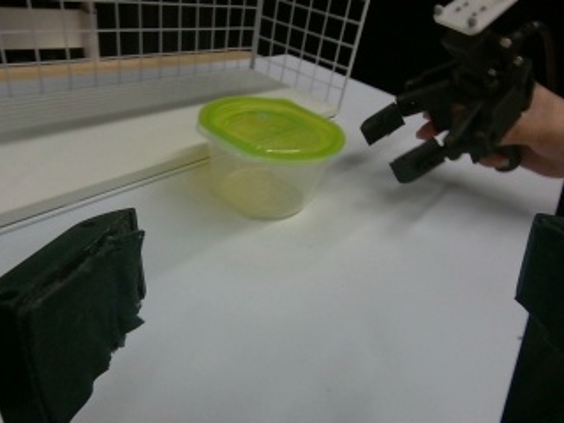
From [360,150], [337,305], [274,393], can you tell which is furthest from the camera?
[360,150]

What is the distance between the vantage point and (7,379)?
0.190 ft

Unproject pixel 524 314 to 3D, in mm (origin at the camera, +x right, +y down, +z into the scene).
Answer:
(166, 71, 255)

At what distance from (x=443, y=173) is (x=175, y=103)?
29.9cm

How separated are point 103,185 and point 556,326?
10.52 inches

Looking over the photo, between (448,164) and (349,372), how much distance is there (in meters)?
0.329

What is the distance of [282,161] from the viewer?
24.2 cm

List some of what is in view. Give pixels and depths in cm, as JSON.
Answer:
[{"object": "tub", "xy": [270, 154], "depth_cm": 24.3}]

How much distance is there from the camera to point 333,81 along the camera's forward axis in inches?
25.02

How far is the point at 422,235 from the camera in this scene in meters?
0.312

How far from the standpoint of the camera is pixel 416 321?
0.232 meters

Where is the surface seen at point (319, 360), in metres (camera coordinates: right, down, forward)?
(0.020, 0.078, 0.199)

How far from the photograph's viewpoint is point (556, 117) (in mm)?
307

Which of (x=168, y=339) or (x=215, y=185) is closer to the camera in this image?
(x=168, y=339)

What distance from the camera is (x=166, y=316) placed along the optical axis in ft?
0.668

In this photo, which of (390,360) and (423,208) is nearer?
(390,360)

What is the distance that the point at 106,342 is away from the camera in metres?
0.077

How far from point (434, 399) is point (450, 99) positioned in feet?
0.823
